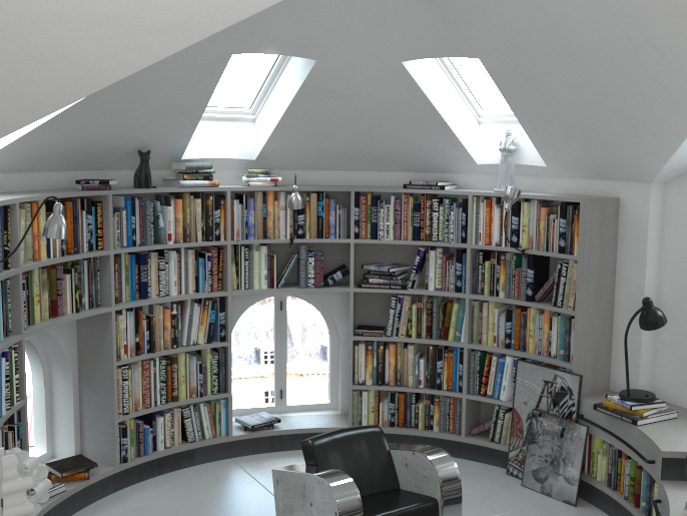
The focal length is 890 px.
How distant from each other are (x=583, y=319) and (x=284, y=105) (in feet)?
8.35

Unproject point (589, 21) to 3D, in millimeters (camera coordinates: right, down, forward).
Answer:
(1222, -1176, 4353)

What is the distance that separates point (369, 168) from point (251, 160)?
0.92 meters

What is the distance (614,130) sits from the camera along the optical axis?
5.32m

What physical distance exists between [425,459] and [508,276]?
1918 mm

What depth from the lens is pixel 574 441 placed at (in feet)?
19.4

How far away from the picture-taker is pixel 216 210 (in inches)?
257

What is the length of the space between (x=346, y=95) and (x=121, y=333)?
222 centimetres

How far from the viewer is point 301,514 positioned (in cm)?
484

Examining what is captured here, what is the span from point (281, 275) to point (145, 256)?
1.06m

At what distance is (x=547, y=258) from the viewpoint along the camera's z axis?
6381mm

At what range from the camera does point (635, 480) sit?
5436 mm

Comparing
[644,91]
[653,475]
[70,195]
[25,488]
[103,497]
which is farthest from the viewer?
[103,497]

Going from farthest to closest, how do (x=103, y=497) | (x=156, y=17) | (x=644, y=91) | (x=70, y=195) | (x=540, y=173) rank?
(x=540, y=173), (x=103, y=497), (x=70, y=195), (x=644, y=91), (x=156, y=17)

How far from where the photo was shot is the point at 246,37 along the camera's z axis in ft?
17.8

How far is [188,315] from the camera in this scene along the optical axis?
21.4 ft

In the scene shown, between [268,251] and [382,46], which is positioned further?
[268,251]

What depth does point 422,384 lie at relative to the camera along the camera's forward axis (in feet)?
22.5

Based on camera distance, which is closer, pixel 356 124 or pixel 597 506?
pixel 597 506

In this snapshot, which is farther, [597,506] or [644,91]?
[597,506]

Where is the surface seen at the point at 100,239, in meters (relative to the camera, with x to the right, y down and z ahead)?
(-1.59, -0.12, 5.97)

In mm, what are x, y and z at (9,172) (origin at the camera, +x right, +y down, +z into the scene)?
(-2038, -520, 5606)

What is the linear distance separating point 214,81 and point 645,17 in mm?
2797
